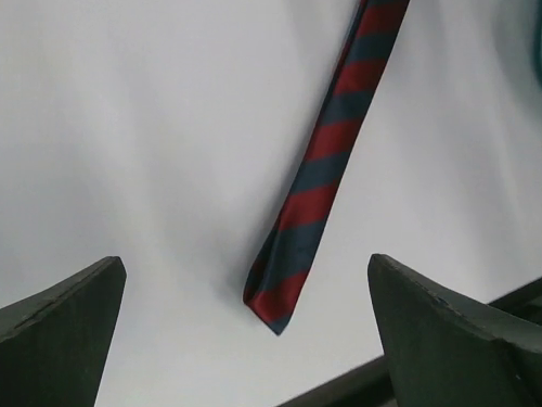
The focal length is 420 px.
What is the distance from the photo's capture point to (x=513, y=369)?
71 mm

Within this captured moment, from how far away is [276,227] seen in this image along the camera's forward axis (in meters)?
0.278

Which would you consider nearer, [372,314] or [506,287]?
[372,314]

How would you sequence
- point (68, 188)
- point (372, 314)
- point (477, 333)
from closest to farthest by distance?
point (477, 333) < point (68, 188) < point (372, 314)

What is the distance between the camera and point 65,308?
0.100 m

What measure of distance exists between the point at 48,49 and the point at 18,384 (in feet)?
0.668

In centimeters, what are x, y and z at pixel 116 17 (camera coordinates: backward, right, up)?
(-24.4, -9.0, 10.8)

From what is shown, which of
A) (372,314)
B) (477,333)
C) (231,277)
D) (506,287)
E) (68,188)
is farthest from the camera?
(506,287)

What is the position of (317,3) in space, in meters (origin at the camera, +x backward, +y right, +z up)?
(-0.306, 0.033, 0.143)

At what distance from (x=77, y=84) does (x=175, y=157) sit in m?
0.068

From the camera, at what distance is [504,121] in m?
0.394

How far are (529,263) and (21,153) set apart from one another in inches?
16.79

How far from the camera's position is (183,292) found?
254mm

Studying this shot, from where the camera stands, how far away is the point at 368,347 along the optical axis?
31.5 centimetres

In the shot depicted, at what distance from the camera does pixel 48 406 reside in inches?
3.59

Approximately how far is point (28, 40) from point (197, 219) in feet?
0.444

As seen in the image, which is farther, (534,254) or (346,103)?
(534,254)

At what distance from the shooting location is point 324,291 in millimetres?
300

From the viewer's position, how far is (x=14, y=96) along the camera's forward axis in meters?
0.219

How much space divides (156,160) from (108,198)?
1.41 inches

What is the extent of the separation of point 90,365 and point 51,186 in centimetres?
13.9

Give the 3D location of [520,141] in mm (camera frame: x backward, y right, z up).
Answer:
(-405, 232, 58)

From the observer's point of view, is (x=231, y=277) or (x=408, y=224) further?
(x=408, y=224)
